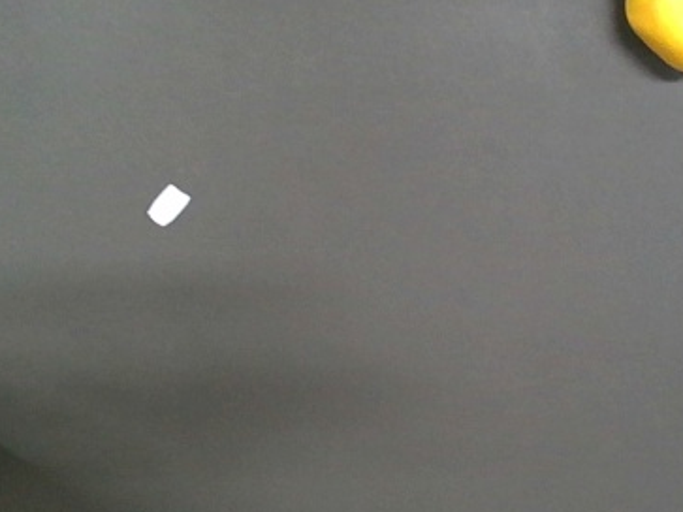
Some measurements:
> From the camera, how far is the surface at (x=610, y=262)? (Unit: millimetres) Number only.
523
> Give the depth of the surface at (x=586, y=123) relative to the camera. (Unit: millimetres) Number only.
505
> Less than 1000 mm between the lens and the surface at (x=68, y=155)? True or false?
true
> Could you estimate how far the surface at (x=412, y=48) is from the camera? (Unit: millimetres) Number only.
502
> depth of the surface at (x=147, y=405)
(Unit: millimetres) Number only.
564
